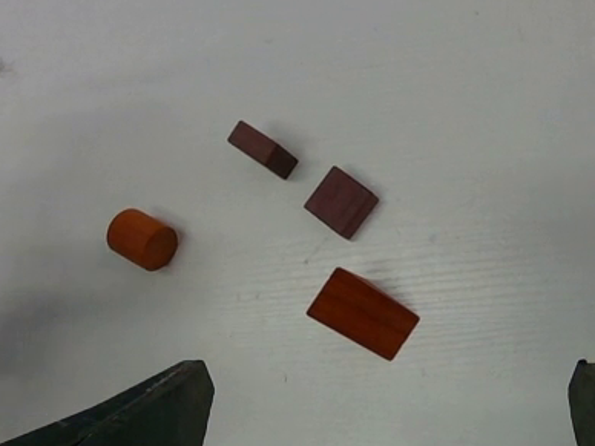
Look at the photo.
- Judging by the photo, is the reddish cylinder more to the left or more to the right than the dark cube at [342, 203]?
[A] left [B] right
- [A]
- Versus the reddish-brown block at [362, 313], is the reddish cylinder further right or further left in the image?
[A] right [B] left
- [B]
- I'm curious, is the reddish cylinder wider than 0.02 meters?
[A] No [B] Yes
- [B]
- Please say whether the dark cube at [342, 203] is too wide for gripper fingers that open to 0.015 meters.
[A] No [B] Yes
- [B]
